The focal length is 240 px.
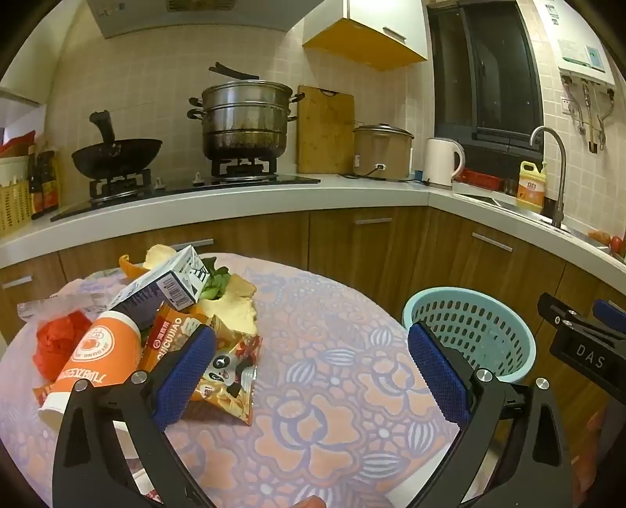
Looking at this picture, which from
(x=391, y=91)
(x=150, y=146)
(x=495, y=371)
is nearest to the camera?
(x=495, y=371)

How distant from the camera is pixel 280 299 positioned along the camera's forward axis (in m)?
0.305

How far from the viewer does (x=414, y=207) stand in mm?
729

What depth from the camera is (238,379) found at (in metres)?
0.178

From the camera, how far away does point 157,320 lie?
14.5 cm

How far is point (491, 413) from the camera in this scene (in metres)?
0.044

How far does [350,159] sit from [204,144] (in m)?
0.763

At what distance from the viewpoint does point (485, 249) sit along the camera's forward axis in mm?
583

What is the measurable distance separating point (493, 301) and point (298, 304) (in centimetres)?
41.5

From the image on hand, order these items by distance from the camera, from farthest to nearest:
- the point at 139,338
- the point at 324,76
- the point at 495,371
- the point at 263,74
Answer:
the point at 324,76 > the point at 263,74 > the point at 495,371 > the point at 139,338

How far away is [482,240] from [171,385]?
0.769m

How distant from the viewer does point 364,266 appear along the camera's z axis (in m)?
0.714

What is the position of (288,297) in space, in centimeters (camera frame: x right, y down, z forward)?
(-3.1, 4.9, 31.0)

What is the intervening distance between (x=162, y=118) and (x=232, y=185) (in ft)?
1.997

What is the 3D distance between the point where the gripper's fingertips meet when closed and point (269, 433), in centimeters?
10.2

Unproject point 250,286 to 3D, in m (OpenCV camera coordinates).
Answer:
(-0.072, 0.030, 0.269)

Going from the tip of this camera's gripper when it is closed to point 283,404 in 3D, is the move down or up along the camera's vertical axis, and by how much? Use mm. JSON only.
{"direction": "down", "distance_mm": 84}

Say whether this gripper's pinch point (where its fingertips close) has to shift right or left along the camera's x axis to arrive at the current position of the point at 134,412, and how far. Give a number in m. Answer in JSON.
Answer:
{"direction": "left", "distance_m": 0.054}

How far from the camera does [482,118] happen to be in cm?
90.8

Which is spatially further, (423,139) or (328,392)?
(423,139)

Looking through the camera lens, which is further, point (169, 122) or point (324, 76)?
point (324, 76)

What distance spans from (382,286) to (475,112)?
3.766 ft

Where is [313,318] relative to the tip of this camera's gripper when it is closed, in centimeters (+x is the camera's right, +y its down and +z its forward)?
(0.1, 3.4, 14.6)

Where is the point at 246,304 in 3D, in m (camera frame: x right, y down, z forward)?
(-0.076, 0.052, 0.266)

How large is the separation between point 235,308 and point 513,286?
704mm

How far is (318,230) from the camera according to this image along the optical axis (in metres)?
0.585

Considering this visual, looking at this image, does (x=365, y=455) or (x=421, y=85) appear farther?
(x=421, y=85)
